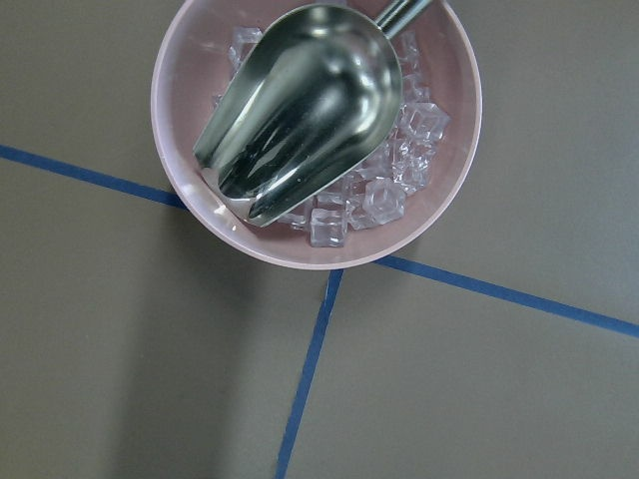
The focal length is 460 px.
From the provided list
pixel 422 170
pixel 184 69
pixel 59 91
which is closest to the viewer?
pixel 184 69

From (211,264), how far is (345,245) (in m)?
0.120

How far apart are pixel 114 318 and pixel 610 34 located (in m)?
0.469

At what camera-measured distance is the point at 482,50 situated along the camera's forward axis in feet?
1.239

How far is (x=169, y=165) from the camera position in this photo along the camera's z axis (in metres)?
0.282

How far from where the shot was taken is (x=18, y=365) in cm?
37.2

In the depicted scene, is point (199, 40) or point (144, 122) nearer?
point (199, 40)

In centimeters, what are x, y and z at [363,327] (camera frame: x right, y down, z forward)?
(3.5, 7.4, 37.8)

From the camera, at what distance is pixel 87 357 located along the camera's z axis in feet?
1.225

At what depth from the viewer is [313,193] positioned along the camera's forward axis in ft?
0.988

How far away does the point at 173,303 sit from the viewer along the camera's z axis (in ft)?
1.229

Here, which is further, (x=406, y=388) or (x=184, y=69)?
(x=406, y=388)

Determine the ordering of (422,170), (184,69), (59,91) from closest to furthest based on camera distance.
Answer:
(184,69) → (422,170) → (59,91)

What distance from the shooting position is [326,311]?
37.7 cm

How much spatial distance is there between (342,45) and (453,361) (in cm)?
25.9

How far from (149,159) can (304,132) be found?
148mm

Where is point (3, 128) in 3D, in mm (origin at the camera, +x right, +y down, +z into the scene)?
(-256, -89, 370)

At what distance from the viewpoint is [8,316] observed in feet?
1.219

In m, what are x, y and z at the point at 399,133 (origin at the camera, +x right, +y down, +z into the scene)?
(0.056, -0.075, 0.330)

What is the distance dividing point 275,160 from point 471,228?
177 mm

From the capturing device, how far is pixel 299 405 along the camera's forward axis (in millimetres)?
378

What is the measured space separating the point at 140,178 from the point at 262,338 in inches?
6.44

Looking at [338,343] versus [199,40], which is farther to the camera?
[338,343]
